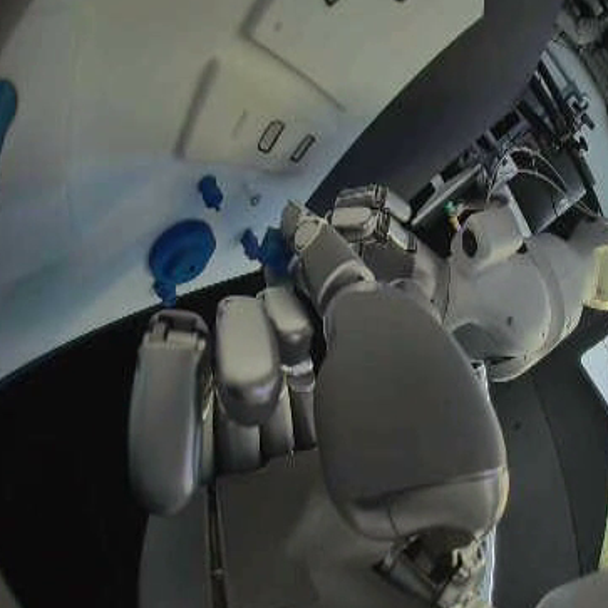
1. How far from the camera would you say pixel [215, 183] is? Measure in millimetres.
154 millimetres
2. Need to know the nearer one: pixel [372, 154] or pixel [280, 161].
Pixel [280, 161]
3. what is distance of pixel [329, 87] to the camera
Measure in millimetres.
136 millimetres
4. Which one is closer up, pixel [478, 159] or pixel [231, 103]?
Pixel [231, 103]
